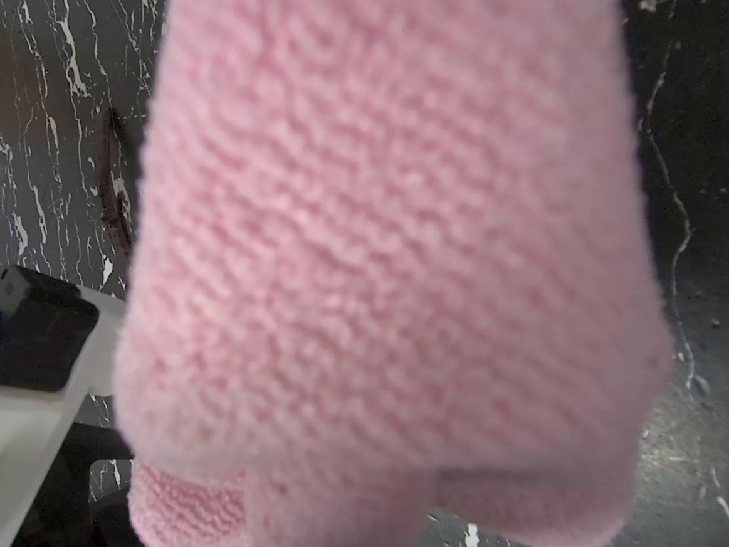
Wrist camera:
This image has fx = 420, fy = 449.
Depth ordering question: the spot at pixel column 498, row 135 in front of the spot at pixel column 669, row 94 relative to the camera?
Yes
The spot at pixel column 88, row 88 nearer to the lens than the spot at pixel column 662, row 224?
No
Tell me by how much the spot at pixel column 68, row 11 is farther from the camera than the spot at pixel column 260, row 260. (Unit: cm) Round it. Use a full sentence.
Compared with the spot at pixel column 260, row 260, the spot at pixel column 68, row 11 is farther from the lens by 27 cm.
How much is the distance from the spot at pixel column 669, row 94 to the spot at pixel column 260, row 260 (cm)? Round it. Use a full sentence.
The spot at pixel column 669, row 94 and the spot at pixel column 260, row 260 are 16 cm apart.
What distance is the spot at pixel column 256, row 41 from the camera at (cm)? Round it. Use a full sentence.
The spot at pixel column 256, row 41 has a depth from the camera of 4 cm.
